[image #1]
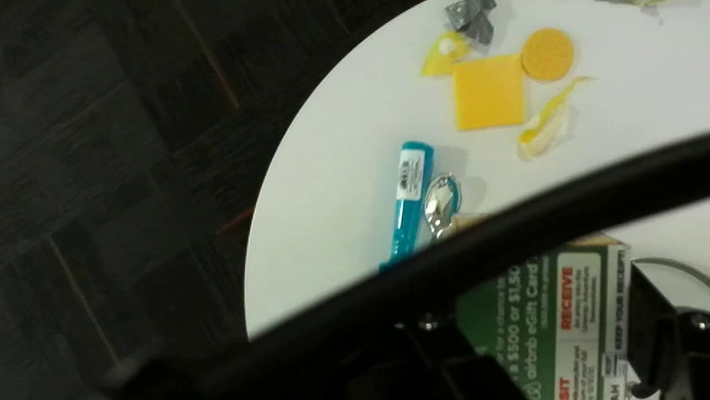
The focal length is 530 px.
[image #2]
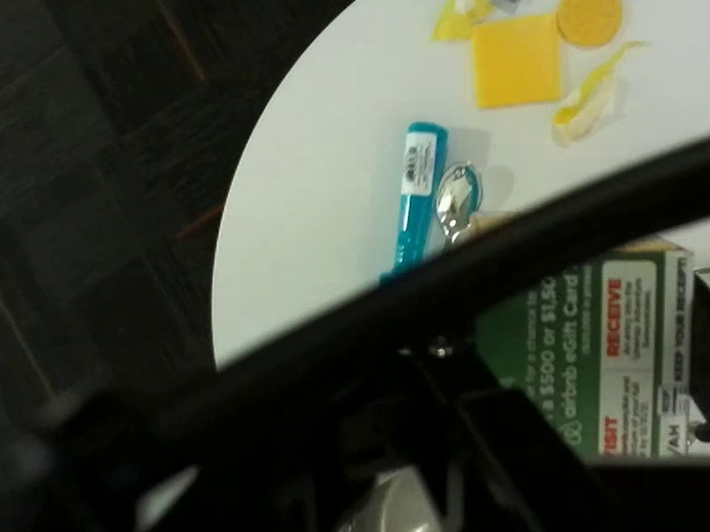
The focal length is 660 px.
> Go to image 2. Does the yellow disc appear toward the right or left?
Right.
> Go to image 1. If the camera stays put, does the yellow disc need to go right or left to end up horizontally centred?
Left.
